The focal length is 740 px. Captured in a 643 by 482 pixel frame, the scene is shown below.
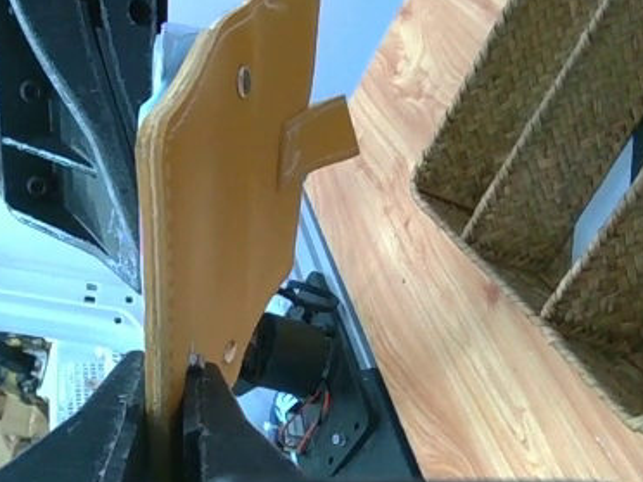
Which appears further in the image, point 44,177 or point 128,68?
point 44,177

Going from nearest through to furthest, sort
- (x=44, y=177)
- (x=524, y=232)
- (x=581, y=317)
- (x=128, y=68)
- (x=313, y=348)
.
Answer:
(x=128, y=68) < (x=44, y=177) < (x=581, y=317) < (x=524, y=232) < (x=313, y=348)

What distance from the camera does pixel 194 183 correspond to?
121 mm

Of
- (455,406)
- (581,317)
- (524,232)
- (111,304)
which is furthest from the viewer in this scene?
(111,304)

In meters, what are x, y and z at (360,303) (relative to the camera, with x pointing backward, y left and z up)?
(-0.635, -0.030, -0.053)

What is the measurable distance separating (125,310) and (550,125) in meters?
0.321

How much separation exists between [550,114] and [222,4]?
17.46 inches

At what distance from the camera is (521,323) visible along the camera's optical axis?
462mm

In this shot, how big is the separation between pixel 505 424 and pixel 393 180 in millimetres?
262

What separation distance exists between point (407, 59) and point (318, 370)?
0.290 m

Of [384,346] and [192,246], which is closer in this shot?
[192,246]

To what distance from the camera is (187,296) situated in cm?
12.4

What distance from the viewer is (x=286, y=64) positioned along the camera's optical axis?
0.171 metres

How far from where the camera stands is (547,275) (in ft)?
1.468

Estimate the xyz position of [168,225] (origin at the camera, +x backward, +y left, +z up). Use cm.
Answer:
(-11.1, 2.3, 0.2)

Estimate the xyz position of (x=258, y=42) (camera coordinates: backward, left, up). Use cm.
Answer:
(-15.1, 1.3, 4.0)

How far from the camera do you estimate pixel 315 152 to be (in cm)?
20.0

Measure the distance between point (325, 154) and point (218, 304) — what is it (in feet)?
0.239

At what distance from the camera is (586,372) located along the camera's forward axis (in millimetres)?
325

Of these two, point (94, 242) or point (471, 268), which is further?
point (471, 268)

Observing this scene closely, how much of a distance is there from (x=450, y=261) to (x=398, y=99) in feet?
0.666

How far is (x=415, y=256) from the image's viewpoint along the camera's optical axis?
584 millimetres

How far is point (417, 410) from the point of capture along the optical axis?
0.521 meters
